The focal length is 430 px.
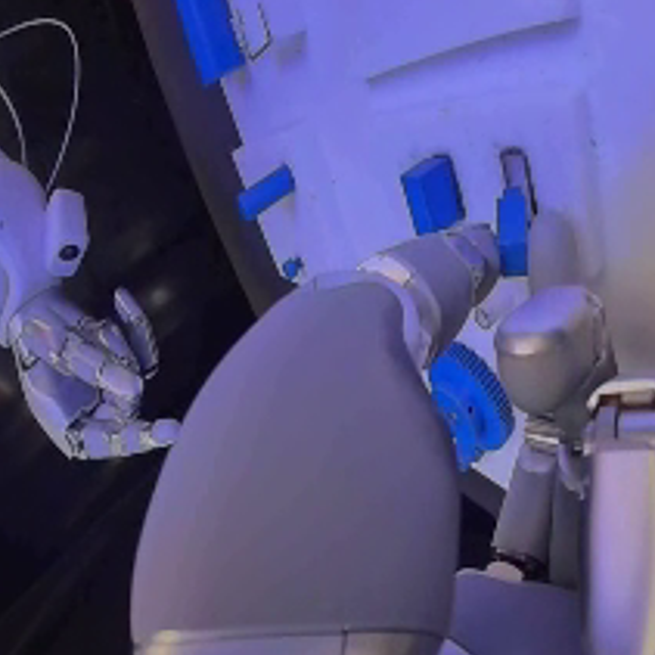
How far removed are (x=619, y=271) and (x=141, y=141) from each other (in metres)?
1.037

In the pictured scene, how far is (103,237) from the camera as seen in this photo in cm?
97.8

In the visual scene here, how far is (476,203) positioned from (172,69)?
1.635 feet

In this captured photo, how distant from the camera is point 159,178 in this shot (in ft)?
3.235

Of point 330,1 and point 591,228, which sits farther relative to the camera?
point 330,1

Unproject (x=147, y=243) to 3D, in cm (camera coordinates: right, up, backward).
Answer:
(-45.3, 16.0, -103.8)

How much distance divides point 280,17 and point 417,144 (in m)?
0.100

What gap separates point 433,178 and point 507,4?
0.198ft

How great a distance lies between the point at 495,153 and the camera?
0.135 meters

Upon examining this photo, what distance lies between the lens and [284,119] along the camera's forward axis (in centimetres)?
28.3

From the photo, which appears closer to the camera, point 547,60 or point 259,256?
point 547,60

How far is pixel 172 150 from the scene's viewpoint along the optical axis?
0.963 meters

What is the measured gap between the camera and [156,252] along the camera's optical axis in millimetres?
1052

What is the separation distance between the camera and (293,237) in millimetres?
337

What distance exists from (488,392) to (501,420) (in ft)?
0.048

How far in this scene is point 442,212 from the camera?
158mm

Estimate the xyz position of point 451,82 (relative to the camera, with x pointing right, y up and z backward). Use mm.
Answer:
(42, 75, -145)

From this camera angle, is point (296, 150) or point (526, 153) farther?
point (296, 150)

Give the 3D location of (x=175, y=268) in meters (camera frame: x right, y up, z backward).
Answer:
(-0.390, 0.116, -1.077)

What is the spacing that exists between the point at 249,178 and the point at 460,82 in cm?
24.9

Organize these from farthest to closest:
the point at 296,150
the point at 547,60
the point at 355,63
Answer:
the point at 296,150, the point at 355,63, the point at 547,60

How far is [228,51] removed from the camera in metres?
0.281

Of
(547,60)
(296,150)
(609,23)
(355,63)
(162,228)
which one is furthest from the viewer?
(162,228)
